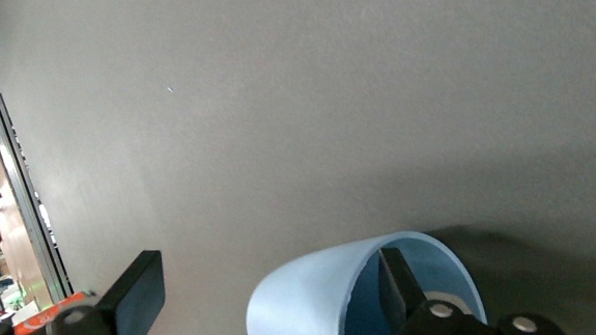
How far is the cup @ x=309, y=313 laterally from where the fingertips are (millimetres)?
right by 15
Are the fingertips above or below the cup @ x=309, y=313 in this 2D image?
above
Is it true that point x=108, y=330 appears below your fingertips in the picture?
yes
